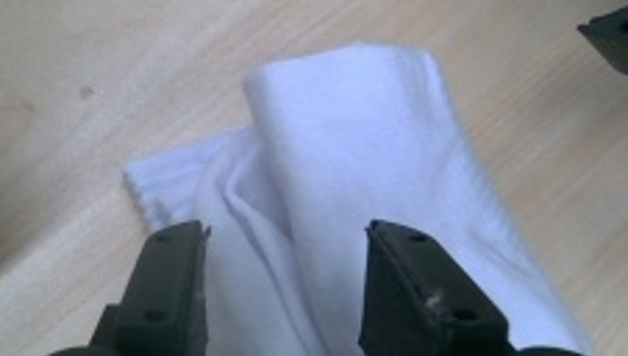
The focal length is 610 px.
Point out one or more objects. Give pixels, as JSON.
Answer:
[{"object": "folded white sock", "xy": [362, 246]}]

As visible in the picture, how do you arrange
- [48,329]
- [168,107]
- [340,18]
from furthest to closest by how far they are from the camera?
[340,18], [168,107], [48,329]

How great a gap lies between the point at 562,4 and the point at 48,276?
0.178 m

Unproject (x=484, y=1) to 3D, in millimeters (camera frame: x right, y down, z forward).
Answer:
(51, -54, 201)

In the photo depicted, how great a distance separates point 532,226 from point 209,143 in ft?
0.326

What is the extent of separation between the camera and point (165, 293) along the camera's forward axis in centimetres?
7.7

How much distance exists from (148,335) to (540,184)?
0.153 meters

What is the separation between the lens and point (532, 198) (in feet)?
0.628

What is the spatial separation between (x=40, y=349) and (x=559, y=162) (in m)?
0.160

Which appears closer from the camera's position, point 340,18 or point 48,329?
point 48,329

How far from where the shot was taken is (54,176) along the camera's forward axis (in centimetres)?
14.7

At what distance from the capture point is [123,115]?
15.6 centimetres

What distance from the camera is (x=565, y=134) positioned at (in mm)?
200

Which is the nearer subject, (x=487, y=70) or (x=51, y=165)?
(x=51, y=165)

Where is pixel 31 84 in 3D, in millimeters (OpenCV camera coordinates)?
(-73, -24, 150)

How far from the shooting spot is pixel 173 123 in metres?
0.160

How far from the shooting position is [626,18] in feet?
0.526

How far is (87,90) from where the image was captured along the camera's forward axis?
15.4cm
